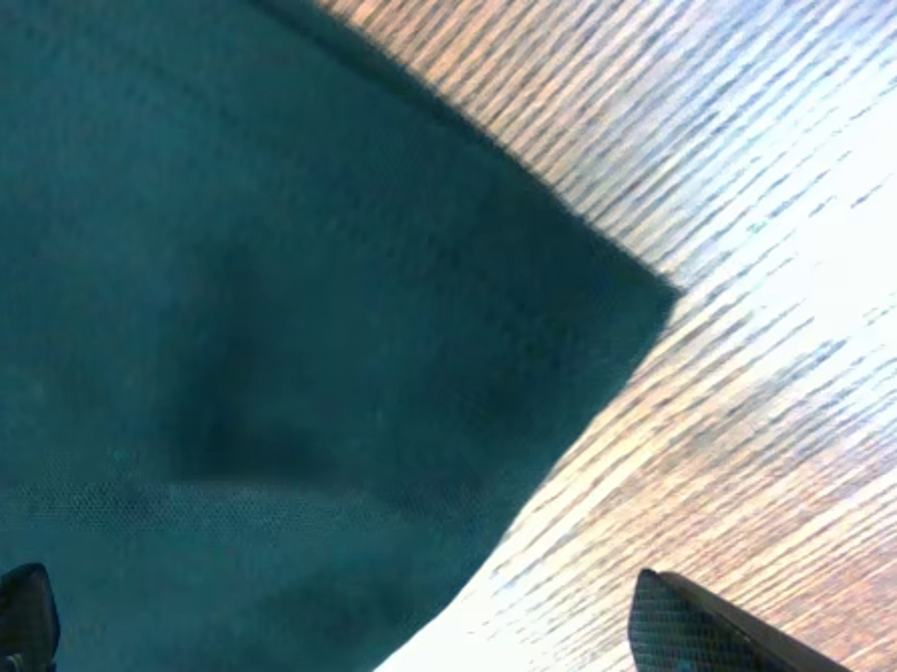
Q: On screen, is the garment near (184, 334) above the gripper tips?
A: Yes.
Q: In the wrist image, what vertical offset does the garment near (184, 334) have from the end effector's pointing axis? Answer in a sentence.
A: Looking through the wrist camera, the vertical separation between the gripper's forward line and the garment near (184, 334) is 3 centimetres up.
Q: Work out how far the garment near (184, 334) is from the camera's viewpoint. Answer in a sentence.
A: Along the camera's viewing axis, the garment near (184, 334) is 11 centimetres out.
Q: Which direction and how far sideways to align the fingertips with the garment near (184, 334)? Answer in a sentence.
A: The left/right gap between the gripper fingers and the garment near (184, 334) measures 3 centimetres to the left.
